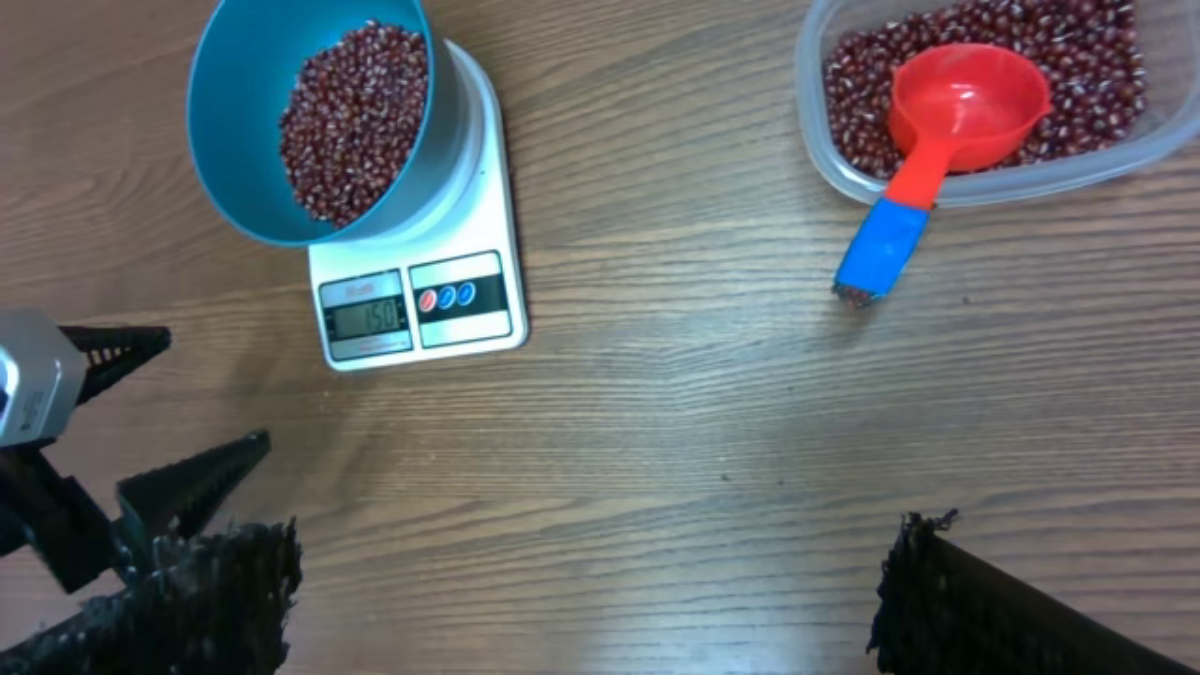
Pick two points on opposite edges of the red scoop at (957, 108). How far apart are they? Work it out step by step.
True size ≈ 7.0 cm
Opposite edges: (899, 148), (1030, 60)
Size in the image = √((1030 - 899)² + (148 - 60)²) = 158 px
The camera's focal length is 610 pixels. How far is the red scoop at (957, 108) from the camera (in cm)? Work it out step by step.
Depth = focal length · true size / size in the image = 610 · 7.0 / 158 = 27.0 cm
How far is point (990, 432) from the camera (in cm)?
31.9
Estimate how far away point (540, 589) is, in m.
0.391
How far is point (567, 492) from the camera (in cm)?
38.7
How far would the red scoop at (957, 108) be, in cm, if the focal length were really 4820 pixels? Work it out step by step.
Depth = focal length · true size / size in the image = 4820 · 7.0 / 158 = 213.5 cm
